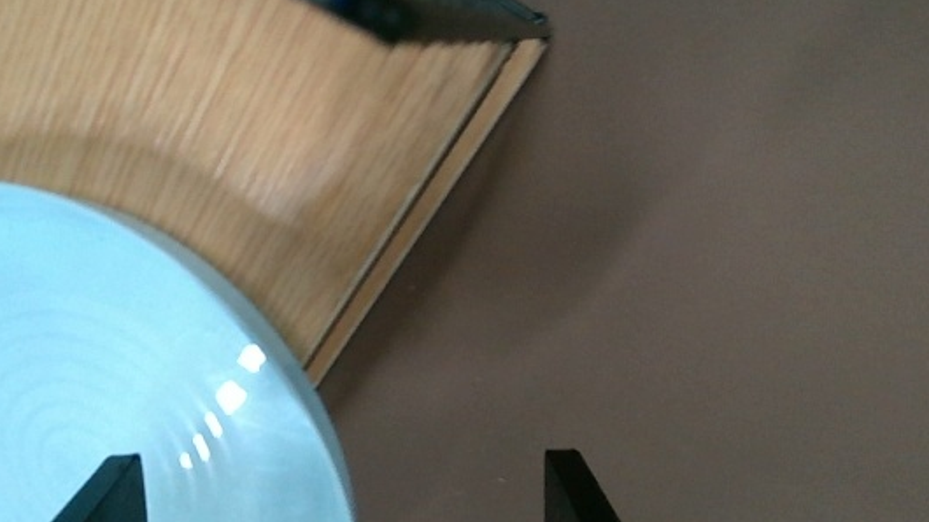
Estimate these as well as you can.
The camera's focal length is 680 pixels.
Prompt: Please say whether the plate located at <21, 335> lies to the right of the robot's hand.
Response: no

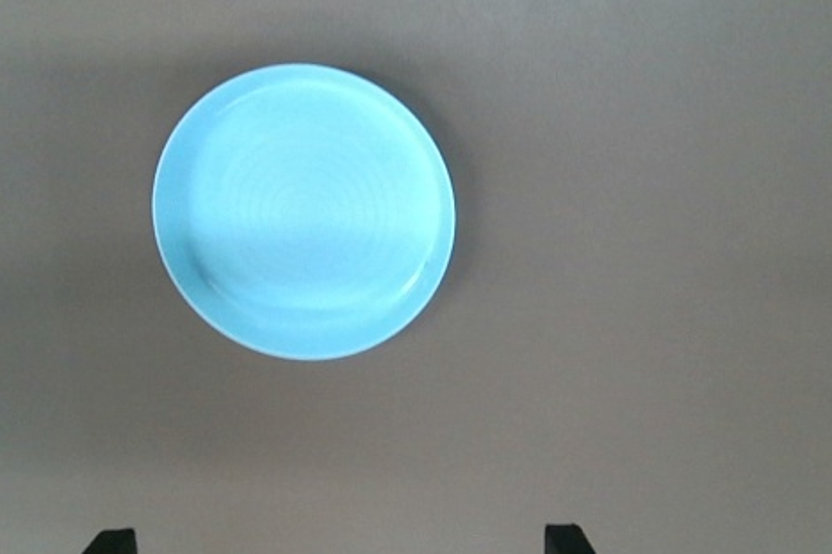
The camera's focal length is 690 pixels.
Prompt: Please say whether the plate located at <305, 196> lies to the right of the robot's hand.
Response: no

